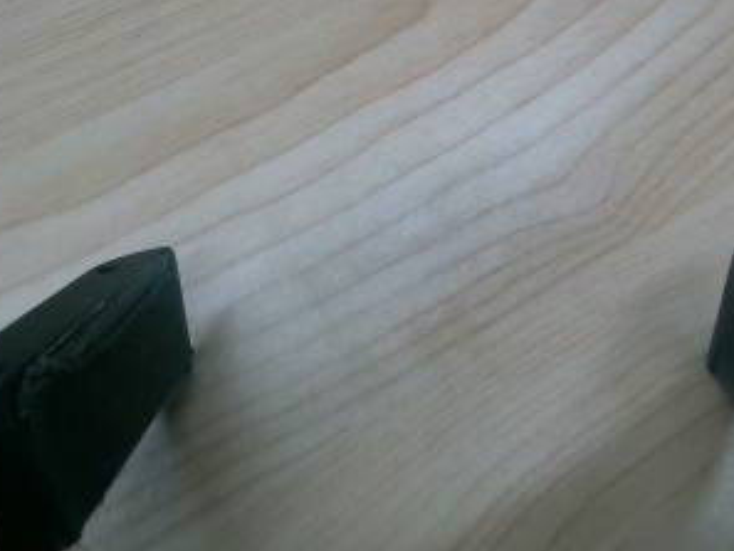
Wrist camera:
Answer this for the image: the surface at (710,144) closer to the camera than the surface at (690,483)? Answer in JSON.
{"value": false}
Taking depth into account, what's the distance between the surface at (418,277) and the surface at (690,483) in millimeters? Answer in JSON.
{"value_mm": 61}
Need depth of the surface at (189,379) from the camera. Answer in millimeters. Answer in JSON.
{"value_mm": 101}
Where along the depth axis is the surface at (322,376), counting from the camera in millimeters? Answer in JSON.
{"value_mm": 100}
Depth estimate for the surface at (418,277), please. Answer in millimeters. Answer in JSON.
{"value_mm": 106}
I want to know how far the surface at (604,332) is from the camera. Answer in millimeters. Answer in JSON.
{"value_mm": 99}
The surface at (322,376) from the surface at (604,332), distance in millimeters? Answer in JSON.
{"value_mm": 54}
how far away is the surface at (189,379) from the surface at (710,144)
Answer in millimeters. Answer in JSON.
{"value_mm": 120}
